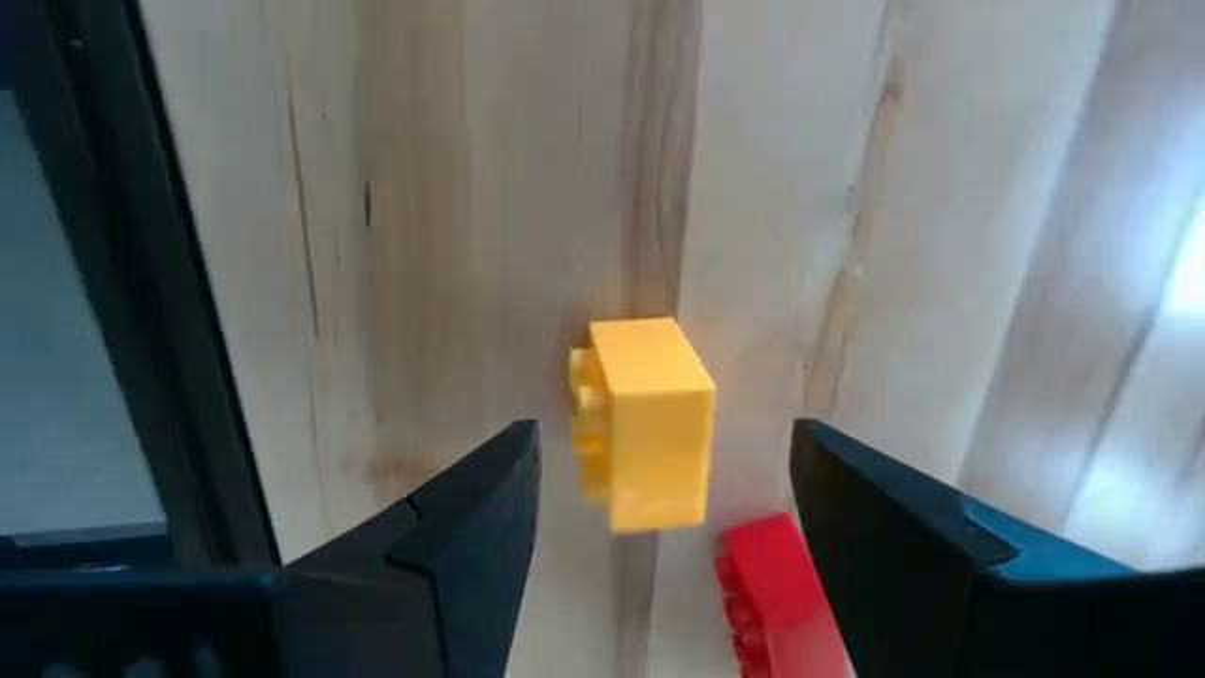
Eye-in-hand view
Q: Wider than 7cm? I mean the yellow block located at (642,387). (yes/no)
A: no
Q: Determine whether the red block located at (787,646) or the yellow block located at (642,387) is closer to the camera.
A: That's the yellow block.
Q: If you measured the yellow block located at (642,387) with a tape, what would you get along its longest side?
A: around 4.4cm
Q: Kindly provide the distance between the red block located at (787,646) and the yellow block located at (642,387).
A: My estimate is 8.4cm.
